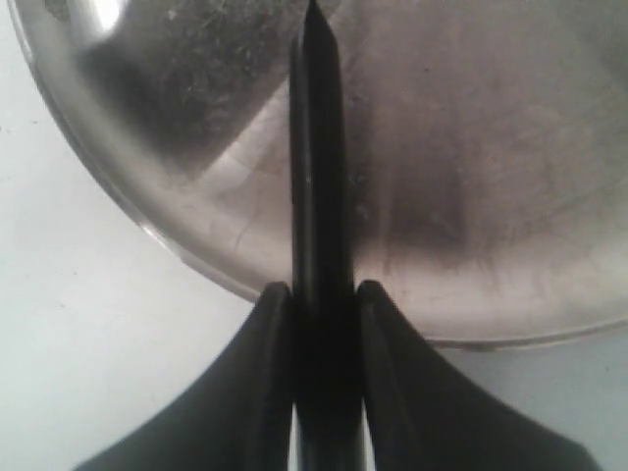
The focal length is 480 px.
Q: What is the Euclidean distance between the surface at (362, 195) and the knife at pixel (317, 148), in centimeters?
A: 2.0 centimetres
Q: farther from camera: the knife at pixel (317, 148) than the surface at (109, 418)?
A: No
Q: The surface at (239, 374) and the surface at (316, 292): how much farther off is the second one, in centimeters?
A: 2.7 centimetres
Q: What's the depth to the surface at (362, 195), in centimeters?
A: 11.8 centimetres
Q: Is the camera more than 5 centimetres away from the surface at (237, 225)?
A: Yes
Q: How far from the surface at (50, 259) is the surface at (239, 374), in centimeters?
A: 10.5 centimetres
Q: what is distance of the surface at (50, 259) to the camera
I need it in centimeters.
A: 15.1 centimetres
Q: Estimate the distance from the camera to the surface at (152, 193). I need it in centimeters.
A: 12.9 centimetres
